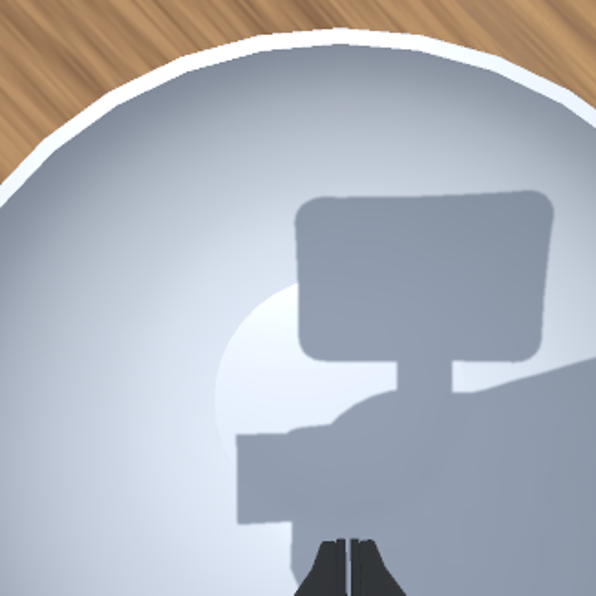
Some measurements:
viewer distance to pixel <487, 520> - 24.0 cm
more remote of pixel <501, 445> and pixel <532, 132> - Pixel <501, 445>
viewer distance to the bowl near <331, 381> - 24.4 cm
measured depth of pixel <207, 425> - 24.7 cm
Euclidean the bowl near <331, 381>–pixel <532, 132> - 9.6 cm
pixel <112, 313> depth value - 22.6 cm
